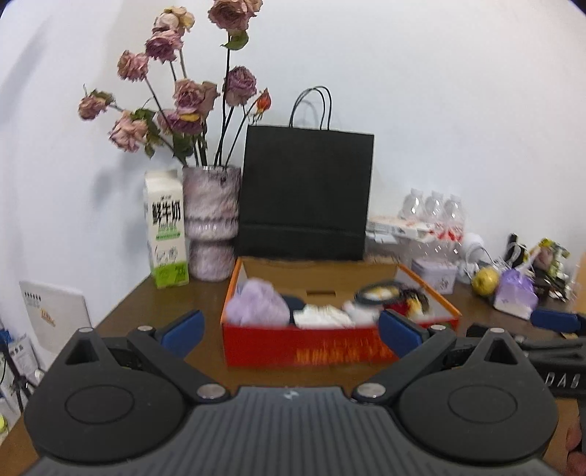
What's the depth to the spot at pixel (371, 96)?
22.4in.
the spot at pixel (447, 159) further from lens than the spot at pixel (273, 34)
Answer yes or no.
Yes.
What is the distance between the camera and the spot at pixel (68, 334)?
28.5in.
Find the depth of the spot at pixel (273, 121).
23.0in.
